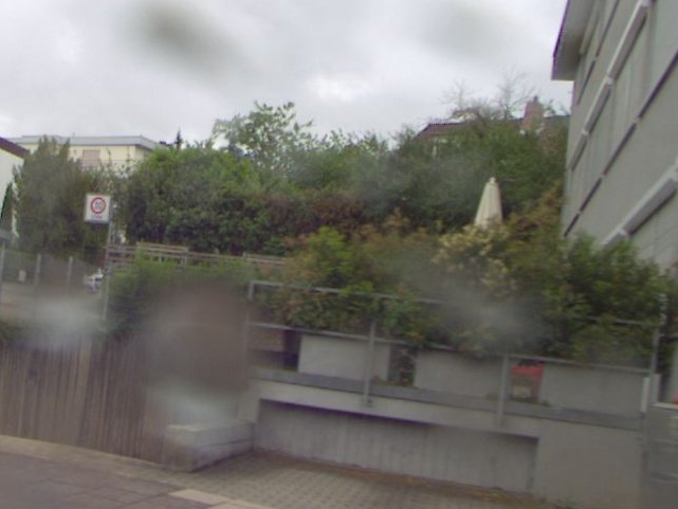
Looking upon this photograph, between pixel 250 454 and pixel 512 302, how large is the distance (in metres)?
3.14

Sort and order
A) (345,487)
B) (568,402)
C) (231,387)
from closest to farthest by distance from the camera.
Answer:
(345,487) → (568,402) → (231,387)

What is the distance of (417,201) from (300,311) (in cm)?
1992

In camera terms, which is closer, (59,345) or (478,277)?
(478,277)

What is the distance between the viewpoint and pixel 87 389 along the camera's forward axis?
66.4 feet

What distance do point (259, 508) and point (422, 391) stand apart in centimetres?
408

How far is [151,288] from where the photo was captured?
2151 centimetres

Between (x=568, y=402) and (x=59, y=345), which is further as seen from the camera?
(x=59, y=345)

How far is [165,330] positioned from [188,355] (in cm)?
69

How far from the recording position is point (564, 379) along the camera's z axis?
37.9ft

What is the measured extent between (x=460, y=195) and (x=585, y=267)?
2012cm

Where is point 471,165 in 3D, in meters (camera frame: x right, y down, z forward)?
(3.70, -2.50, 32.57)

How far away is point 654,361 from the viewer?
11.3 metres

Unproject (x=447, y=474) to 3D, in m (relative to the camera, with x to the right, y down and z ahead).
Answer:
(1.13, 2.31, 11.85)

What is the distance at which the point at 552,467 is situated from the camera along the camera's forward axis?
11481 millimetres

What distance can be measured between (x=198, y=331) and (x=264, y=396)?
1065cm

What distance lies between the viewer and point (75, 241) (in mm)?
51497

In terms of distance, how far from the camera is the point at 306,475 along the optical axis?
1040 cm

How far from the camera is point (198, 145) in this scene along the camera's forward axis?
3594 cm

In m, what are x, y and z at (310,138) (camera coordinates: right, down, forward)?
(-2.06, -7.32, 70.18)

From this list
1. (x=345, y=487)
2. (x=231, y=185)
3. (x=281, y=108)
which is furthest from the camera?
(x=281, y=108)

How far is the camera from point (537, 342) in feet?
37.9

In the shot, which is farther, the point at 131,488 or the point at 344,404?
the point at 344,404
